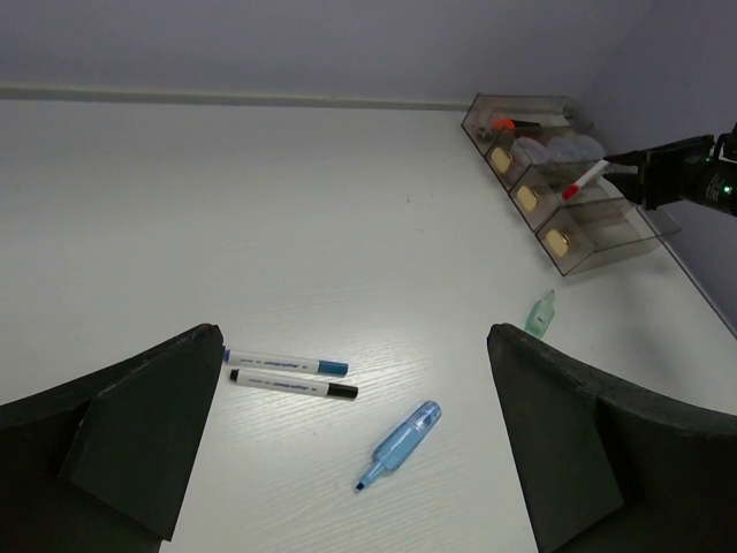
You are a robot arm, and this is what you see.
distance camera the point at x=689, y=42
approximately 28.9in
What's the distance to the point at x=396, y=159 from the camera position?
approximately 25.9in
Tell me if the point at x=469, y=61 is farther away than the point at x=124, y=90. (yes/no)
yes
